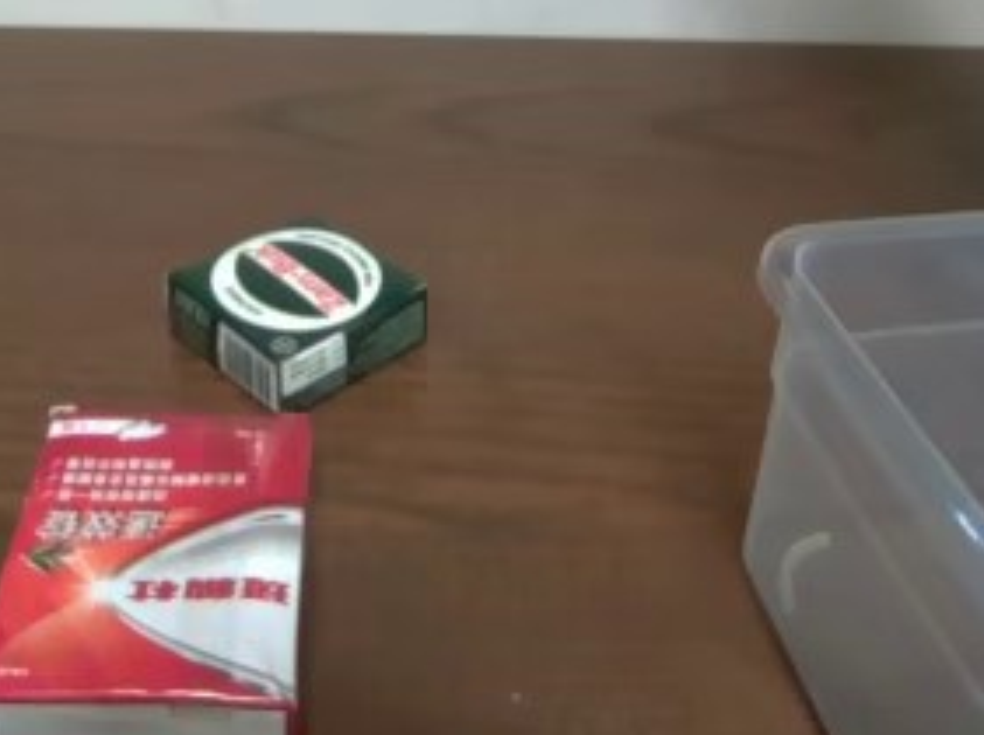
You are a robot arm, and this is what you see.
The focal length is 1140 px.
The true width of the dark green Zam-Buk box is 7.0 centimeters.
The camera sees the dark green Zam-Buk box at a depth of 36.2 centimeters.
